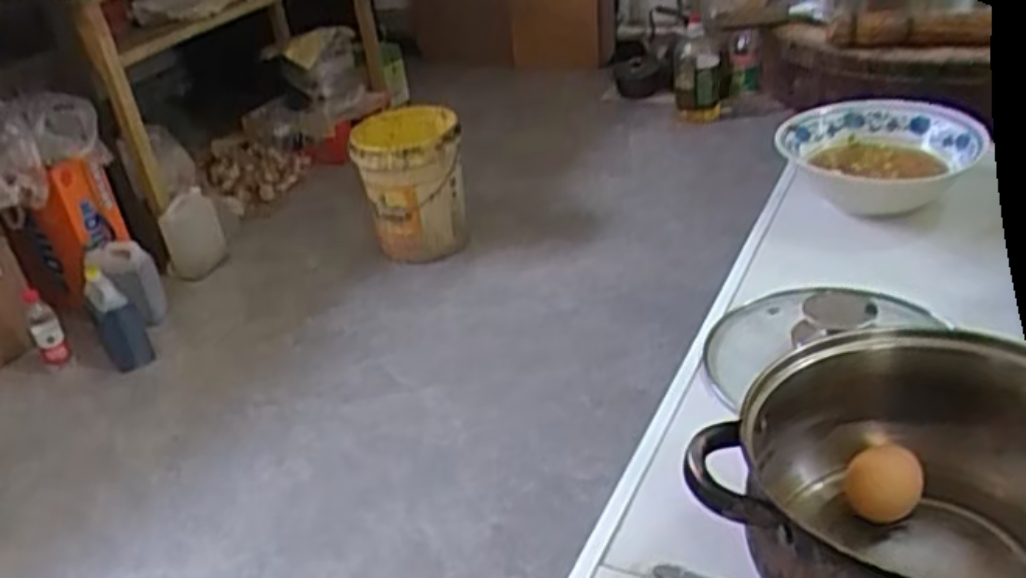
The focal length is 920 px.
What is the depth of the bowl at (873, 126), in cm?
95.6
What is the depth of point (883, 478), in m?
0.559
